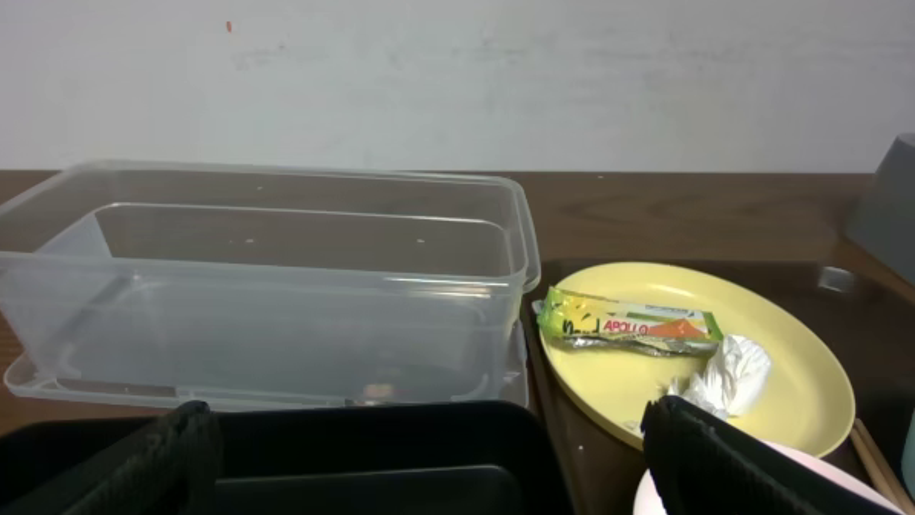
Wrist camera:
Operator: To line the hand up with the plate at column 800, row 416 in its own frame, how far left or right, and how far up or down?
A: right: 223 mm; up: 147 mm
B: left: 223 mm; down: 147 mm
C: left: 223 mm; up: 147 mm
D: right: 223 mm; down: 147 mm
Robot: D
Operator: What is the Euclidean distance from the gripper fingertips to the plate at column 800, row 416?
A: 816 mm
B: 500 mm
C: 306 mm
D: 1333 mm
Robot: C
